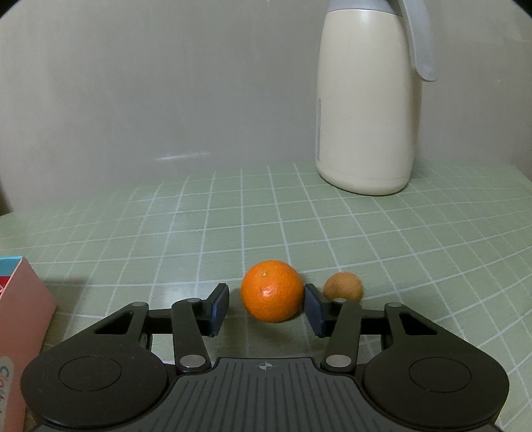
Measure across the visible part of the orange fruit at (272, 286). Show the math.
Physical span ≈ 3.8 cm
Endpoints: (272, 260), (272, 322)
Span in the image = 322 − 260 = 62 px
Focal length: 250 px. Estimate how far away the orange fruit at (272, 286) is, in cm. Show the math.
Depth = focal length × physical span / span in the image = 250 × 3.8 / 62 = 15.3 cm
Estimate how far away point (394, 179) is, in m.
0.260
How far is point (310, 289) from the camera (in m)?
0.131
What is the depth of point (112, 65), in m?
0.266
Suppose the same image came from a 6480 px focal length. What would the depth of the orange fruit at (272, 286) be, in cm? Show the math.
Depth = focal length × physical span / span in the image = 6480 × 3.8 / 62 = 397.2 cm
